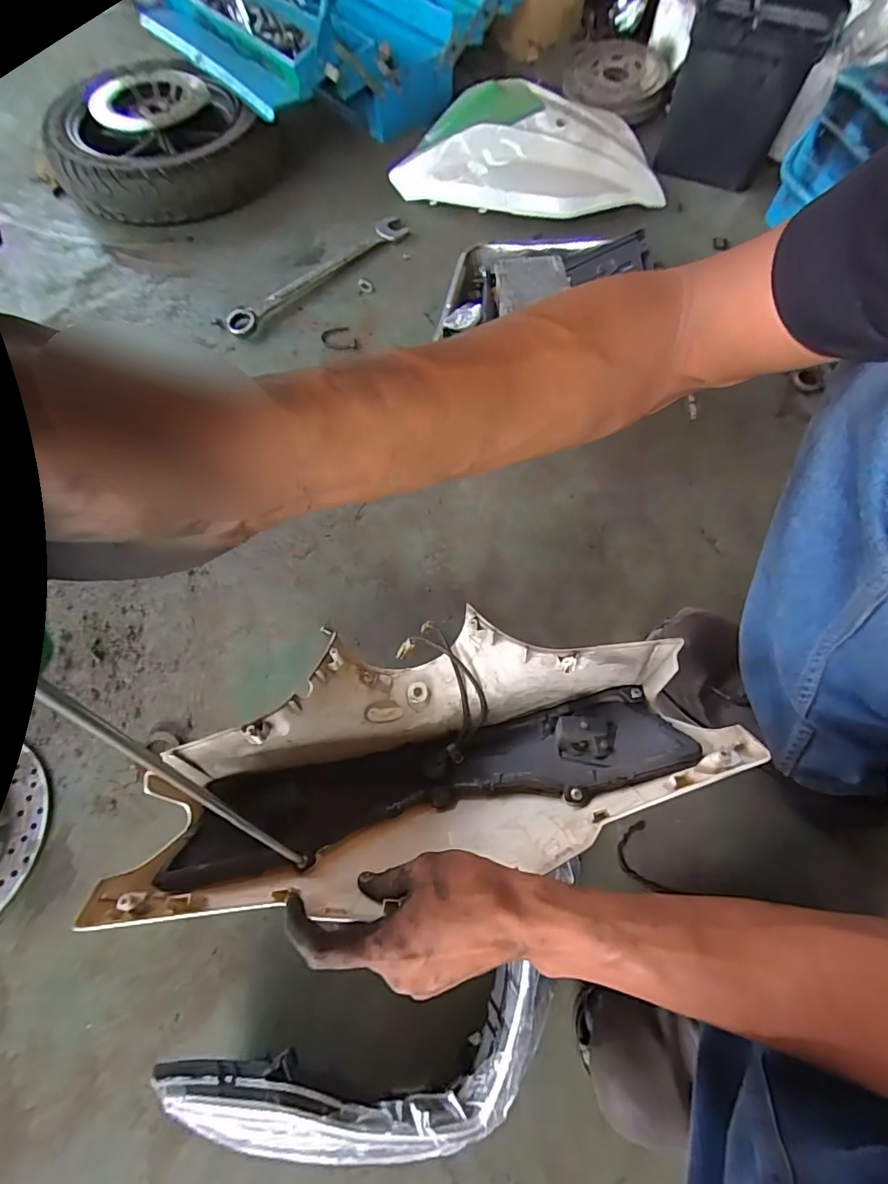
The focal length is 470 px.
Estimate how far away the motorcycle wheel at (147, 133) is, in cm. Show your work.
Edge pixels: (42, 142), (281, 142)
Actual size across the view ~ 47.8 cm
Size in the image = 281 - 42 = 239 px
Distance = focal length * actual size / size in the image = 470 * 47.8 / 239 = 94.0 cm
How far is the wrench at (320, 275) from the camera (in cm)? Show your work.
Edge pixels: (228, 332), (406, 225)
Actual size across the view ~ 37.8 cm
Size in the image = sqrt((406 - 228)**2 + (332 - 225)**2) = 208 px
Distance = focal length * actual size / size in the image = 470 * 37.8 / 208 = 85.4 cm
